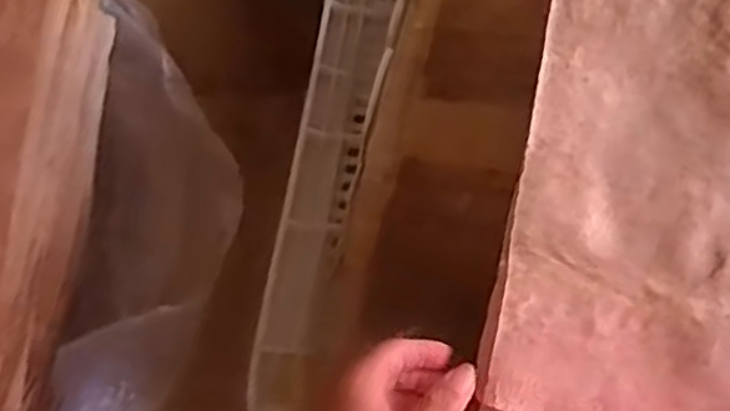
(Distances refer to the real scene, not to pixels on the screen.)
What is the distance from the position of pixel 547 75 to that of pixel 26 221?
0.39m

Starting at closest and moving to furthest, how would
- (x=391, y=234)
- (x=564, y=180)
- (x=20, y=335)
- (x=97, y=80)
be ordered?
(x=564, y=180) → (x=391, y=234) → (x=20, y=335) → (x=97, y=80)

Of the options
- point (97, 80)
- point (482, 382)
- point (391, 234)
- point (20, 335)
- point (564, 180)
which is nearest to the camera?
point (482, 382)

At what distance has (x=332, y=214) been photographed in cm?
60.6

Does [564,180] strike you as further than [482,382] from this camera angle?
Yes

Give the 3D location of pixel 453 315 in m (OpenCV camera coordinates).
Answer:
(0.061, 0.073, 0.507)

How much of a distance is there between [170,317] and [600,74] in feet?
1.23

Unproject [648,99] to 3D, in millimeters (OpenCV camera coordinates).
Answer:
(203, -77, 521)

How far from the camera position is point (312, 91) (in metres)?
0.65

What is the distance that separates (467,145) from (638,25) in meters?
0.16

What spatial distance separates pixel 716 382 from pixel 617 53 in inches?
10.01

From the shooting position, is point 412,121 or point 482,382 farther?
point 412,121

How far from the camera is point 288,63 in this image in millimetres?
854

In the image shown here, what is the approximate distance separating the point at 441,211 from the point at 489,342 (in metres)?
0.14

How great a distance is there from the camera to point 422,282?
1.700 feet

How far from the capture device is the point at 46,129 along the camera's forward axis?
658 mm

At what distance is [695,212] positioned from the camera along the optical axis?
0.47 metres

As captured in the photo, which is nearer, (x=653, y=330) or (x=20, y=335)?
(x=653, y=330)

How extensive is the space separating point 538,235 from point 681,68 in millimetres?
184

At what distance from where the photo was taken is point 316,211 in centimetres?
60.3

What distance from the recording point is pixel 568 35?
1.806 ft

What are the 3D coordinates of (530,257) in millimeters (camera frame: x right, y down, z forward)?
(102, 32, 457)

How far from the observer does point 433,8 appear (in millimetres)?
638
